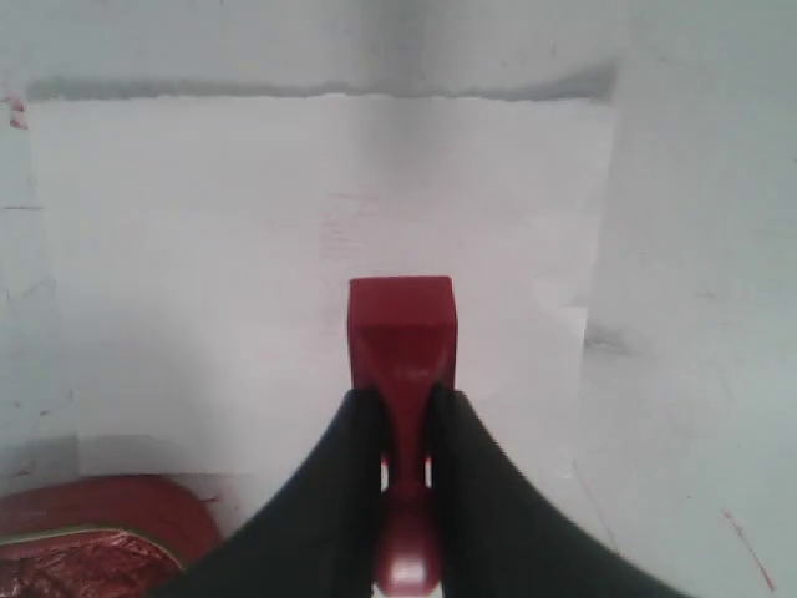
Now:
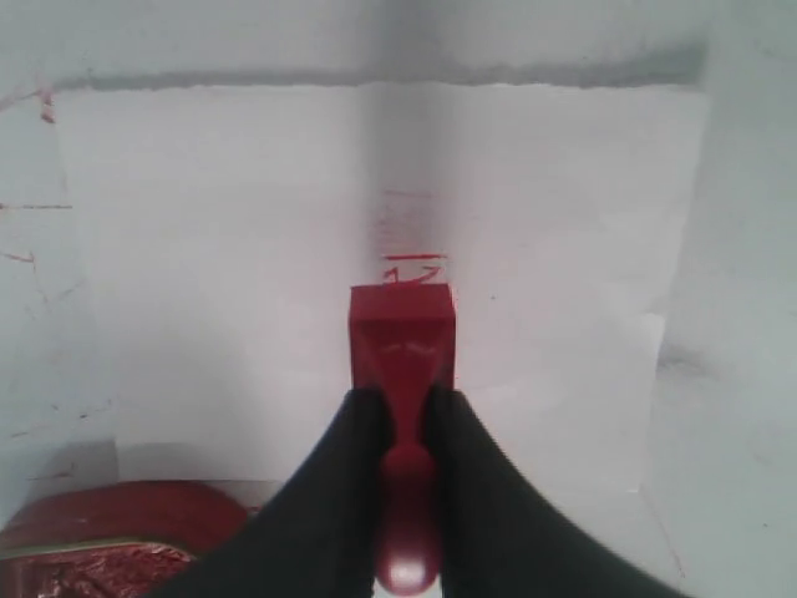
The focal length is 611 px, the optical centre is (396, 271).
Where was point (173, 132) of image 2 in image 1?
[139, 137]
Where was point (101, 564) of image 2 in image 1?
[60, 561]
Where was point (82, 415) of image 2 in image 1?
[43, 412]
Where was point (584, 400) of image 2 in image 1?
[520, 383]
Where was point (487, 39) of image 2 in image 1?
[426, 57]
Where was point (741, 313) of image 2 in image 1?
[653, 300]
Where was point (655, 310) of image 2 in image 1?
[579, 299]
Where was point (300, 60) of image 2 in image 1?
[259, 72]
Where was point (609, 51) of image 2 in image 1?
[532, 69]
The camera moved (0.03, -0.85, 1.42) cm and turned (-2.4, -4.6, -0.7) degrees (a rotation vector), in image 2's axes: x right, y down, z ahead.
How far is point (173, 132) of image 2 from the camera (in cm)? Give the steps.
In image 1: (139, 137)
Lens distortion: small
Without the rotation = (139, 137) rotated by (2.4, 4.6, 0.7) degrees = (194, 112)
Parallax in x = 194 − 173 = 21 px
Pixels from centre = 194 − 396 = -202 px
Depth = (focal length × move right − pixels from centre × move ahead) / parallax = (611 × 0.03 − (-202) × 1.42) / 21 = (18.33 − (-286.84)) / 21 = 305.17 / 21 = 14.5 cm
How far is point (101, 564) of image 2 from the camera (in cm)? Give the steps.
In image 1: (60, 561)
Lens distortion: small
Without the rotation = (60, 561) rotated by (2.4, 4.6, 0.7) degrees = (124, 516)
Parallax in y = 516 − 564 = -48 px
Pixels from centre = 516 − 271 = 245 px
Depth = (focal length × move down − pixels from centre × move ahead) / parallax = (611 × (-0.85) − 245 × 1.42) / (-48) = (-519.35 − 347.9) / (-48) = -867.25 / (-48) = 18.1 cm
